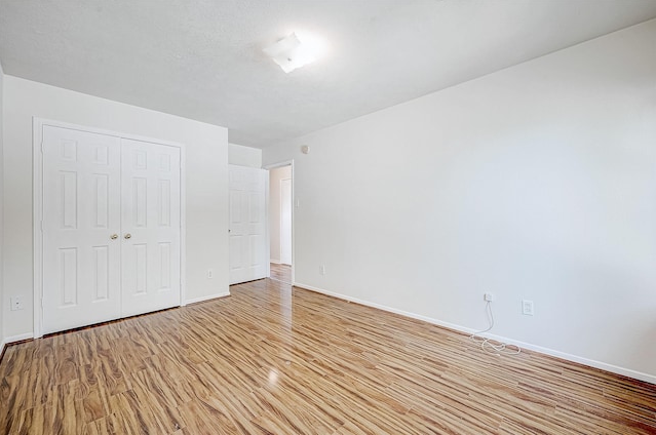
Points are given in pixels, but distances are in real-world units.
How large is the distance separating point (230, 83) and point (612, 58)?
3.18m

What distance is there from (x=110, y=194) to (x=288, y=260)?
4.18m

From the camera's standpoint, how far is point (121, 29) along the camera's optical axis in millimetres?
1884

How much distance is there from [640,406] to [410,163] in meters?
2.53

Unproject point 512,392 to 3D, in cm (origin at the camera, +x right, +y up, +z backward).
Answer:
(126, -119, -182)

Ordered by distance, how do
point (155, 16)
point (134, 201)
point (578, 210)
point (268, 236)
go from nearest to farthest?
1. point (155, 16)
2. point (578, 210)
3. point (134, 201)
4. point (268, 236)

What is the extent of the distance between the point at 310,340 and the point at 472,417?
4.71 feet

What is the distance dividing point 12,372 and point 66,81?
2.58 metres

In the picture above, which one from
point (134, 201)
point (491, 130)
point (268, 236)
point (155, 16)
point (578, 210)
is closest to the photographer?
point (155, 16)

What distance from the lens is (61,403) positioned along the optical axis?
171cm

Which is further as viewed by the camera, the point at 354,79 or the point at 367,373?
the point at 354,79

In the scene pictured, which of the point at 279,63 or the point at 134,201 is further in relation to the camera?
the point at 134,201

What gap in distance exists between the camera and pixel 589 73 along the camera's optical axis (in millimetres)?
2095

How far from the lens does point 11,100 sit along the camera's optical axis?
2503mm

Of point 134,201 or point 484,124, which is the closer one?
point 484,124

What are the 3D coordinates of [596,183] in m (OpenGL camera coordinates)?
(2.08, 0.27, -2.07)

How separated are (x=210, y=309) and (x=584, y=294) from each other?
150 inches

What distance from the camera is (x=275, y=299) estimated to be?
12.8 feet

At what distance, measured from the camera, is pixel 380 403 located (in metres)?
1.72

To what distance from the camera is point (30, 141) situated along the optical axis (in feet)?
8.45

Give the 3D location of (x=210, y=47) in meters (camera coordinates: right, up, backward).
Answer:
(-0.92, 1.33, -2.09)

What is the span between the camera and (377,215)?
3.46 m

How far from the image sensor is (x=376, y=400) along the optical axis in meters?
1.74
